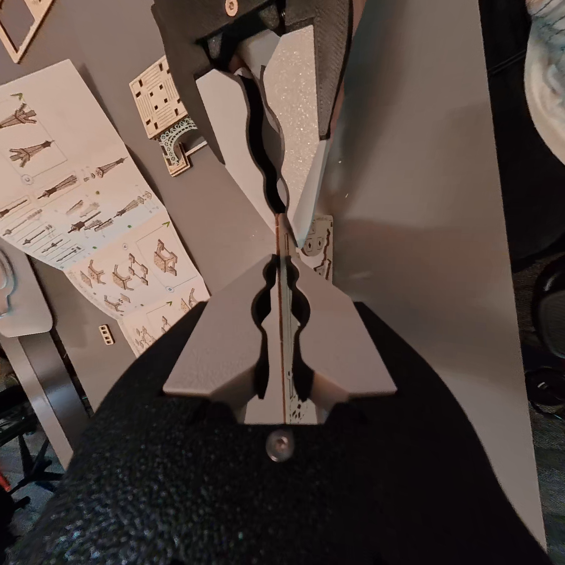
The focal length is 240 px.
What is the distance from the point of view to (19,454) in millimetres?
2062

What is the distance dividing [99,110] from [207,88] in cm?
22.0

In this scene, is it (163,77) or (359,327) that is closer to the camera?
(359,327)

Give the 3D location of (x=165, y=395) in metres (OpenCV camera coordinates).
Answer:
(-0.031, 0.030, 0.063)

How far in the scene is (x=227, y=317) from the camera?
8.9 cm

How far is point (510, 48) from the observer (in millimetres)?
196

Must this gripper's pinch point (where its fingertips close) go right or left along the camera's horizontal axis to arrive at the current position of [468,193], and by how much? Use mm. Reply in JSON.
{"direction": "right", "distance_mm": 142}

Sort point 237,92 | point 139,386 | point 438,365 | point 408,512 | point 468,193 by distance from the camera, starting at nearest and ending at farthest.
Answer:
1. point 408,512
2. point 139,386
3. point 237,92
4. point 468,193
5. point 438,365

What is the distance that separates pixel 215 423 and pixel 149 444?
0.047 ft

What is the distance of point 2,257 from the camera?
0.362 metres

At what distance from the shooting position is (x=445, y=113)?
0.569 ft

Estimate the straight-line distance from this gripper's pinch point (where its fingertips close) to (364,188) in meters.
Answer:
0.107

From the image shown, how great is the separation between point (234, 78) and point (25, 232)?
0.959ft

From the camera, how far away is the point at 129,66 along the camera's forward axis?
0.778 ft

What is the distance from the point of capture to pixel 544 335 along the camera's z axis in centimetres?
22.6

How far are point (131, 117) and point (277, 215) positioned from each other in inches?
9.20

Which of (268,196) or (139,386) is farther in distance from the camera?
(268,196)

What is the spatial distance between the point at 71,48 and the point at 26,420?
1.886 m

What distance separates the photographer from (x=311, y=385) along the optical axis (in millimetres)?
71

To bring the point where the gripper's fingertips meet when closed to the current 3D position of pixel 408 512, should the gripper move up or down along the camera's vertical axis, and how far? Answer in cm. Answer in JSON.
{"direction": "down", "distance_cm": 5.5}

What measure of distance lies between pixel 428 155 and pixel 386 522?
0.220m

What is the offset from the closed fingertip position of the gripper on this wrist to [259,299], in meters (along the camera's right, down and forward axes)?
(-0.010, 0.022, -0.053)

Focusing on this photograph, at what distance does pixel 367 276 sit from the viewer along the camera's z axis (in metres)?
0.218

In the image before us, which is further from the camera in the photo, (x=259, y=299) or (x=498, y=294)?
(x=498, y=294)

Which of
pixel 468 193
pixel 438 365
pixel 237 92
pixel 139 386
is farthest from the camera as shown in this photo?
pixel 438 365

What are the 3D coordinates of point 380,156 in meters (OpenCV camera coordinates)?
(0.080, -0.102, 0.192)

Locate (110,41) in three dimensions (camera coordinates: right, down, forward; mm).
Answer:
(-171, -240, 236)
